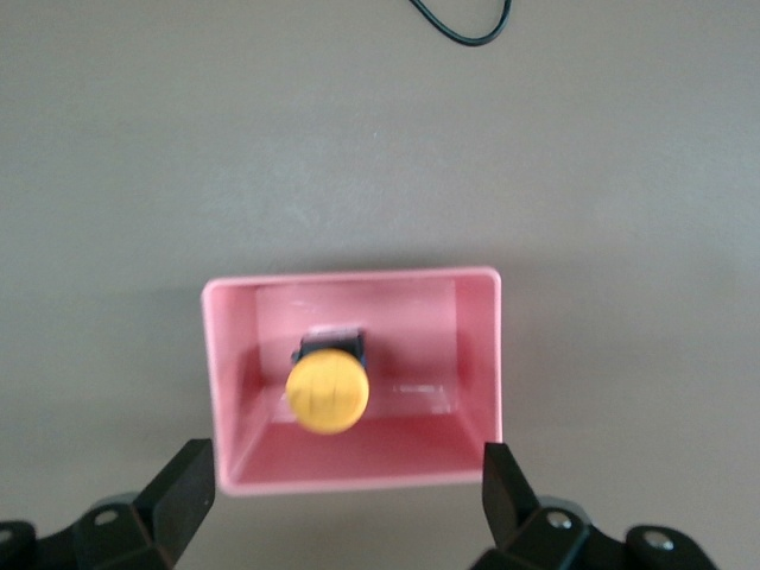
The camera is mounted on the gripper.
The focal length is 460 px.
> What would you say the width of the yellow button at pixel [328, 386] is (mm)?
38 mm
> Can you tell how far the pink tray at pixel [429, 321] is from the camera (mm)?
296 mm
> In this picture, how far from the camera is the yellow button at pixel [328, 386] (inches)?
8.5 in
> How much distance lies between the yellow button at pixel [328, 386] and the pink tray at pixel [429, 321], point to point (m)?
0.101 m
